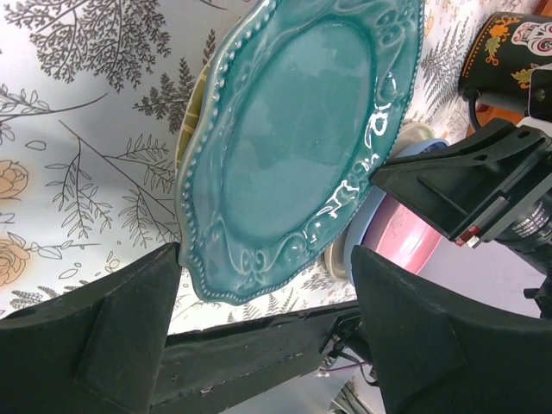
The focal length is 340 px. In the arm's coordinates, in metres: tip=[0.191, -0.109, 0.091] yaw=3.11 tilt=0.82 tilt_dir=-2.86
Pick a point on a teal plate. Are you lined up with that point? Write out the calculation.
Teal plate: at (302, 147)
Going straight down, the gripper lands at: (221, 219)
Gap right in the image ≈ 0.073 m
Gap up in the image ≈ 0.009 m
Image right, in the arm's axes = (cos(yaw), sin(yaw)) = (cos(3.11), sin(3.11)) = (-1.000, 0.032)
Image up, in the arm's axes = (-sin(yaw), cos(yaw)) = (-0.032, -1.000)
Move = gap right × image right + gap up × image up = 0.073 × (-1.000, 0.032) + 0.009 × (-0.032, -1.000) = (-0.073, -0.007) m
Goal = tip + move = (0.191, -0.109) + (-0.073, -0.007) = (0.118, -0.116) m
Length of the move = √((-0.073)² + (-0.007)²) = 0.073 m
Lined up (within 0.02 m)? 0.073 ≥ 0.02, so no
